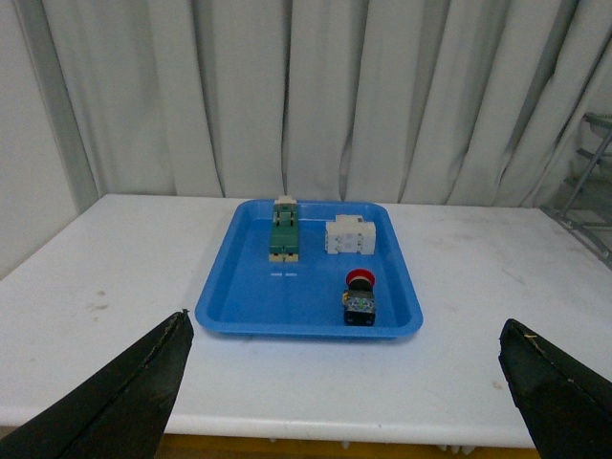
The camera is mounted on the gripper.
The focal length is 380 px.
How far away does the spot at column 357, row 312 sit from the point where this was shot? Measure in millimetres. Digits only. 442
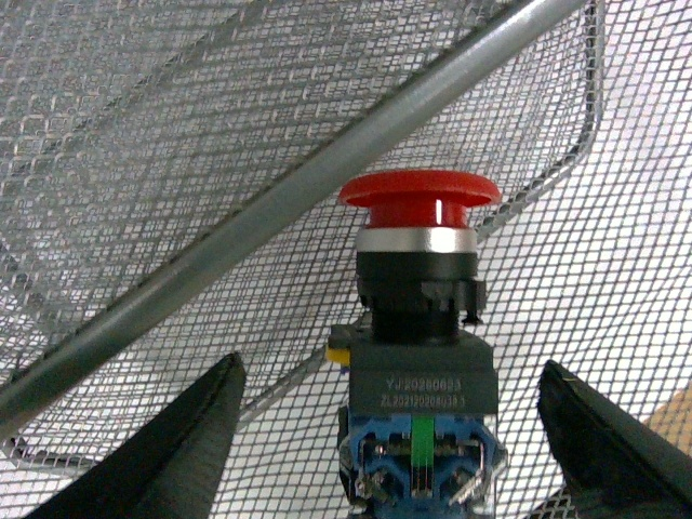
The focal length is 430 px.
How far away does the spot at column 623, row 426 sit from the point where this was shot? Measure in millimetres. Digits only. 76
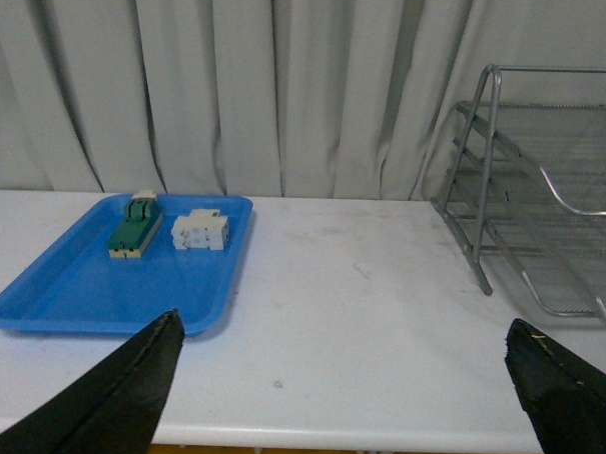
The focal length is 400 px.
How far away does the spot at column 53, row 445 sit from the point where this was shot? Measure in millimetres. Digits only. 59
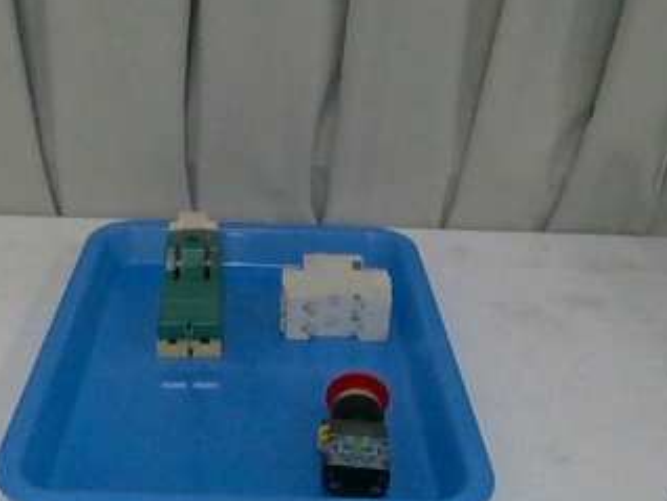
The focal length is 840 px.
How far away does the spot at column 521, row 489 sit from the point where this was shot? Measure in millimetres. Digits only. 487
